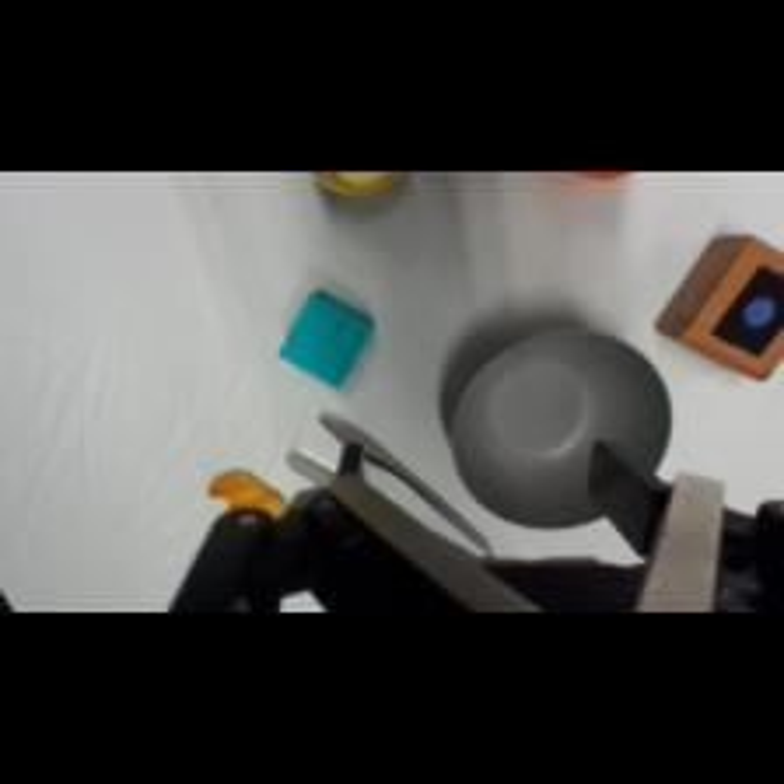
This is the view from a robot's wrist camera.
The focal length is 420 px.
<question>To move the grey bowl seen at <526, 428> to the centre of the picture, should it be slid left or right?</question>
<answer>left</answer>
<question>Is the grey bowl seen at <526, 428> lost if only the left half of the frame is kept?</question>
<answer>yes</answer>
